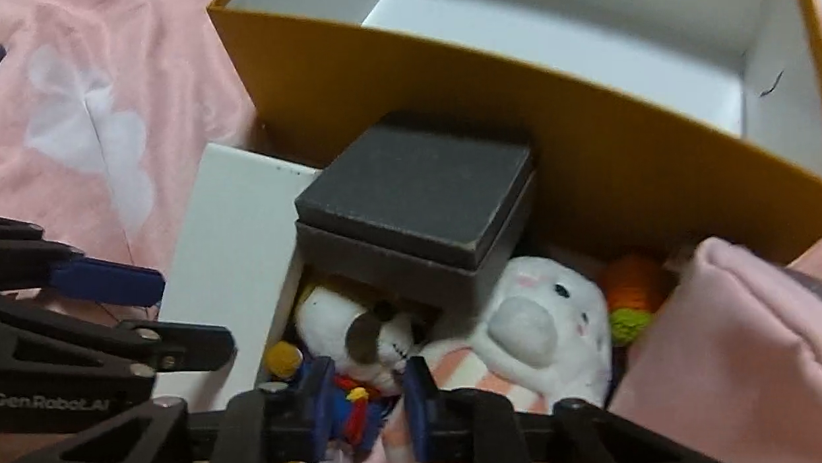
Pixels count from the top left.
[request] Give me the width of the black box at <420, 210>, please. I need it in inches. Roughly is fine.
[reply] 3 in
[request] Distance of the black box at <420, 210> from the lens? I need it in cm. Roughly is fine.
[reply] 17 cm
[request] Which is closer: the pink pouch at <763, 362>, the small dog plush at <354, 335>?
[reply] the pink pouch
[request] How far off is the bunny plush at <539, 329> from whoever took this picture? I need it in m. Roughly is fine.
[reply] 0.16 m
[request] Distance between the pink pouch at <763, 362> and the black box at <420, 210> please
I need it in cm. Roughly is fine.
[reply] 12 cm
